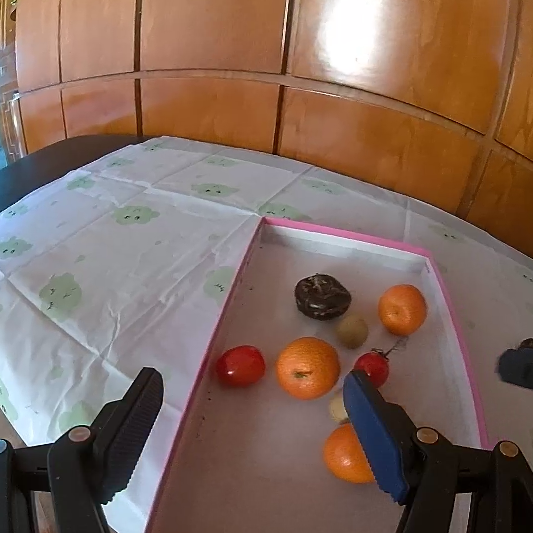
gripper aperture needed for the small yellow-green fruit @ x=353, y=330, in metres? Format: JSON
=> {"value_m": 0.025}
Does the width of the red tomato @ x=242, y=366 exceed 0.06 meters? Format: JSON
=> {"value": false}
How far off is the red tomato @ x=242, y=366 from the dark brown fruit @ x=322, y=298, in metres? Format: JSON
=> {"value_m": 0.086}
